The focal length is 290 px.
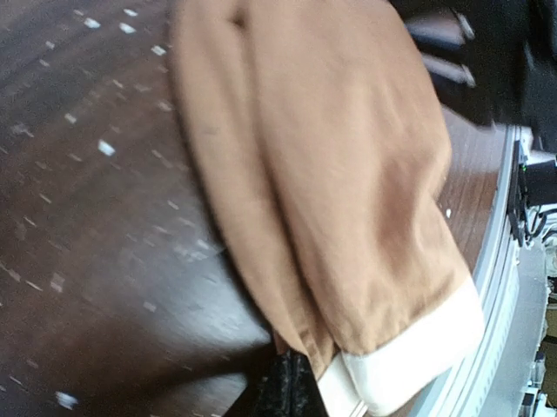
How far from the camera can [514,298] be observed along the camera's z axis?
0.29 m

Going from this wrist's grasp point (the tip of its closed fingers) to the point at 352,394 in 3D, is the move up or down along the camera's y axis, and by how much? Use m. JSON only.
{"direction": "down", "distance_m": 0.023}

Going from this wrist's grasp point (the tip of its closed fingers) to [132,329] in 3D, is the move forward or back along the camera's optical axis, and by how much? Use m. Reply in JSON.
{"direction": "back", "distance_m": 0.025}

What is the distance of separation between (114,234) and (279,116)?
61 millimetres

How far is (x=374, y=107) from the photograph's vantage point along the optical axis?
10.7 cm

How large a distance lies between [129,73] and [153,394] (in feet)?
0.32

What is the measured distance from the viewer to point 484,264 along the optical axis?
8.86 inches

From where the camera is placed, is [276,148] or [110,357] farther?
[276,148]

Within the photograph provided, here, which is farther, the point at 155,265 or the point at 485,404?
the point at 485,404

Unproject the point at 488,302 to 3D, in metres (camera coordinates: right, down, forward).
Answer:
(0.194, 0.082, 0.227)

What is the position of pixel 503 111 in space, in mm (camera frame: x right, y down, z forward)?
(88, -43, 91)

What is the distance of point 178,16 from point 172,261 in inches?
3.32

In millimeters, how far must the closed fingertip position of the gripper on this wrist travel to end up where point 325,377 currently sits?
17

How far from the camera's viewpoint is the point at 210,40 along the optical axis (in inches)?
3.30

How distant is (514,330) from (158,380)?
1.405ft

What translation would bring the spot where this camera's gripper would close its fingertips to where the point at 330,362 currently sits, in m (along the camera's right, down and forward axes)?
(0.015, 0.002, 0.006)

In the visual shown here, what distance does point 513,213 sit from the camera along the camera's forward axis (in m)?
0.28

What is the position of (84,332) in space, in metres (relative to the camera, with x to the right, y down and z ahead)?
(-0.054, 0.031, 0.061)

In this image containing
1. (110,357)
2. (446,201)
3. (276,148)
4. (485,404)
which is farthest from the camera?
(485,404)

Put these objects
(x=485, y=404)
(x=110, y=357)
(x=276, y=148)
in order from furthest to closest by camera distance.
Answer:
(x=485, y=404)
(x=276, y=148)
(x=110, y=357)

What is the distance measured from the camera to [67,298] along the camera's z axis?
0.06 m

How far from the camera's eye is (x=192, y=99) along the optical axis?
8.2 centimetres

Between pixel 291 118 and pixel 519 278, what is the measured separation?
0.40m

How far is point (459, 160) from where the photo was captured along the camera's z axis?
0.659ft

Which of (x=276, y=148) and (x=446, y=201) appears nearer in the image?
(x=276, y=148)

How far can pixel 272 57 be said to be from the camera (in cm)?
9.0

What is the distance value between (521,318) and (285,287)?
44.6 cm
